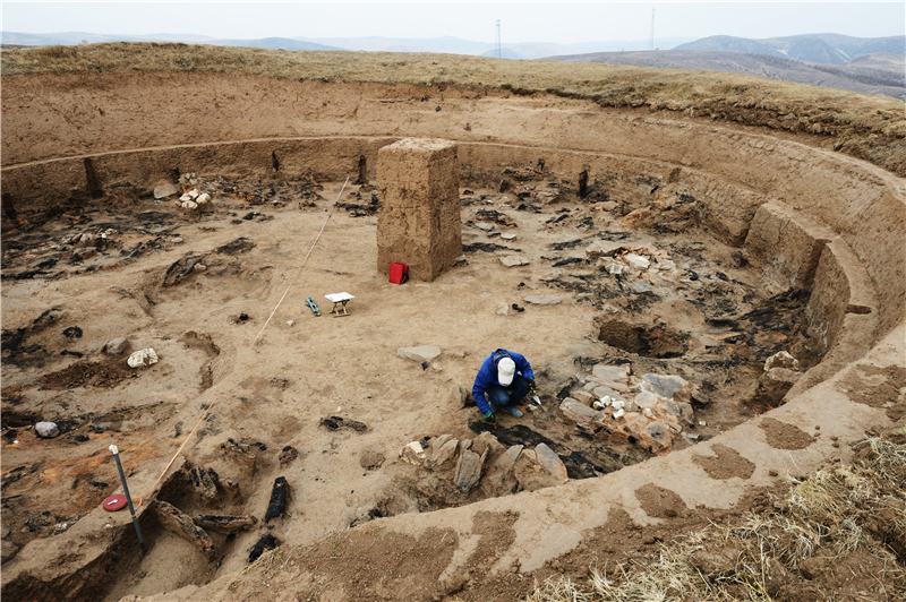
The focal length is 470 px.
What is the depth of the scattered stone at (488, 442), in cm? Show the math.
Opposite edges: (471, 448), (505, 448)
Physical size ~ 32.4 cm
Size in pixels = 505 - 471 = 34 px
Depth = focal length * physical size / size in pixels = 470 * 32.4 / 34 = 447.9 cm
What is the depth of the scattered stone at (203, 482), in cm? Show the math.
Opposite edges: (199, 466), (207, 501)
Physical size ~ 31.3 cm
Size in pixels = sqrt((207 - 199)**2 + (501 - 466)**2) = 36 px
Depth = focal length * physical size / size in pixels = 470 * 31.3 / 36 = 408.6 cm
